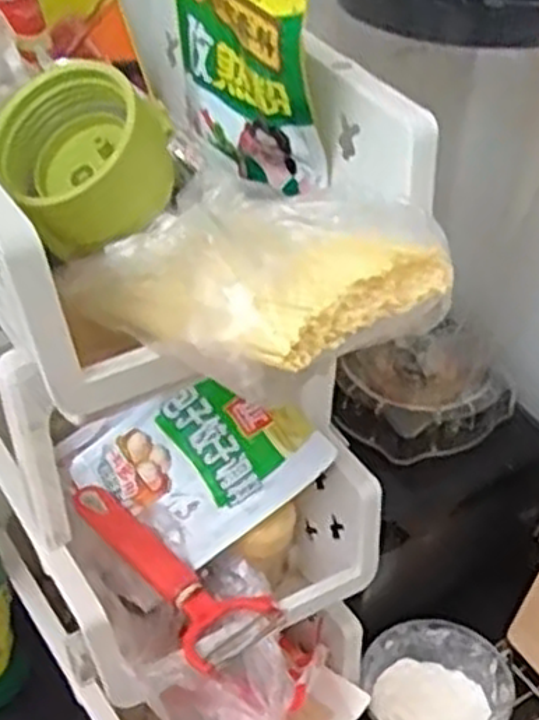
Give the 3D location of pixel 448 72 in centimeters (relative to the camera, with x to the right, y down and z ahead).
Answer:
(14.0, -21.7, 76.8)

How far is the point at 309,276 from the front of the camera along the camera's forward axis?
37.1cm

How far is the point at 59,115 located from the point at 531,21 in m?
0.27

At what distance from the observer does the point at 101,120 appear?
44.4 centimetres

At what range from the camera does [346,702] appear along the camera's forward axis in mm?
661

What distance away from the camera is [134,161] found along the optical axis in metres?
0.41

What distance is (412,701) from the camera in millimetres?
735

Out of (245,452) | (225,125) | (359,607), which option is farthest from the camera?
(359,607)

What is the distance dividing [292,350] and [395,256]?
0.232 ft

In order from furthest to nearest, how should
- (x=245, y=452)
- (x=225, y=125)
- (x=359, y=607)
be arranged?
(x=359, y=607), (x=245, y=452), (x=225, y=125)

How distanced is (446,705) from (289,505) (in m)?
0.27

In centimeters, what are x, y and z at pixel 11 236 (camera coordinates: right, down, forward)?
(-9.3, -4.3, 36.2)

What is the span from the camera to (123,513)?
24.19 inches

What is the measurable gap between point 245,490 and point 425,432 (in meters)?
0.20

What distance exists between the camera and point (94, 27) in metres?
0.58

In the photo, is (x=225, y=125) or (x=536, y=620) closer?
(x=225, y=125)

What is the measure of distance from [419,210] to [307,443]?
21.1 cm

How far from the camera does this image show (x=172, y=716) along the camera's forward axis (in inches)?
20.41

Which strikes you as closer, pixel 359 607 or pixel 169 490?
pixel 169 490

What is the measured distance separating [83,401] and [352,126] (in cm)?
18.2

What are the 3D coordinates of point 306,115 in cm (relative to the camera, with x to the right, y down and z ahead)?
(1.8, -11.1, 46.4)

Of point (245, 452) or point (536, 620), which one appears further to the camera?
point (536, 620)

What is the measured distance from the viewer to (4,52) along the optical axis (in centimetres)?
43.8
